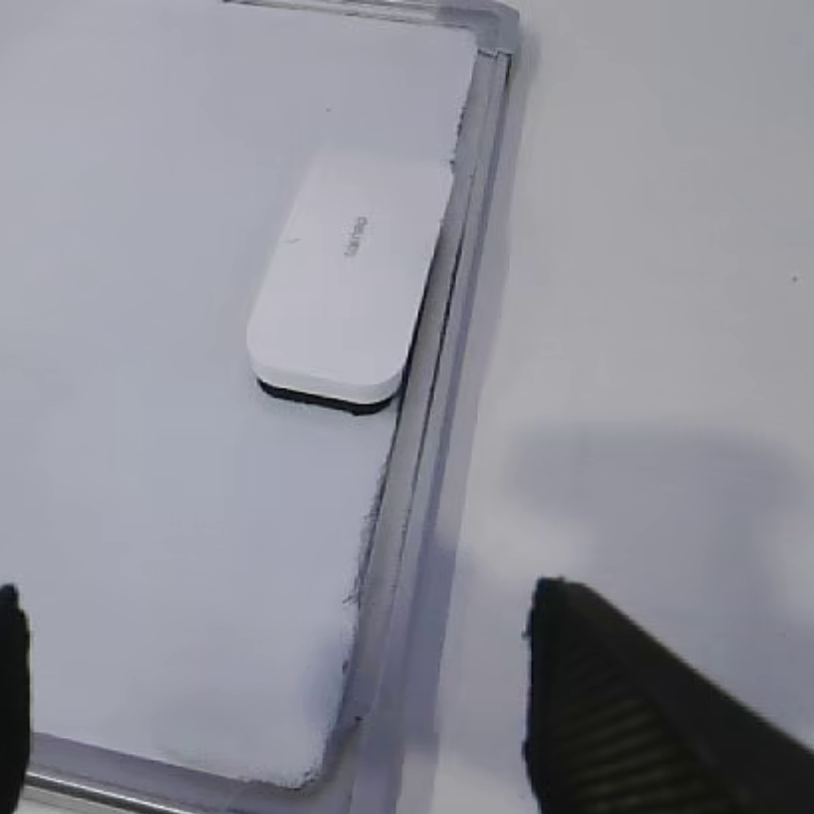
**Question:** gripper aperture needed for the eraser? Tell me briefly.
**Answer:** The real width of the eraser is roughly 2.4 inches.

